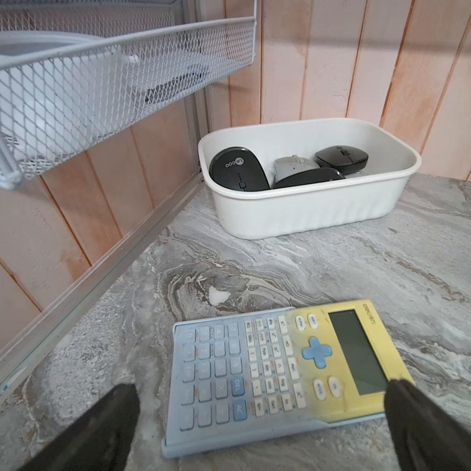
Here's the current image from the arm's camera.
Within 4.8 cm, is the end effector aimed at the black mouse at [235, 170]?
Yep.
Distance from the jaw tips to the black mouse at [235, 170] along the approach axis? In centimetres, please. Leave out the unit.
22.6
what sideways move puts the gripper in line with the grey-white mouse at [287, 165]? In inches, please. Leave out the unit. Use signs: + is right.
+1.3
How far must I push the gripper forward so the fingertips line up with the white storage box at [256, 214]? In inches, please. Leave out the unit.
7.3
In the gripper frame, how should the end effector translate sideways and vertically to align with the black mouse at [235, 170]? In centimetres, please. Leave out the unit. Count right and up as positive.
-2.8, +2.1
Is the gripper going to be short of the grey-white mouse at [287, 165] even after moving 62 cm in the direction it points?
Nope.
